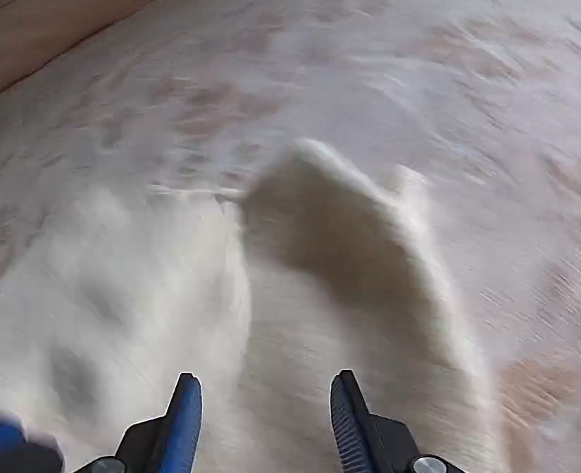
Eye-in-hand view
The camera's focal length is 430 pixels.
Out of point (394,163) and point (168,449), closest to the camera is point (168,449).
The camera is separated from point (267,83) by 41.6 centimetres.
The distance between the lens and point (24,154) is 56.4 centimetres.
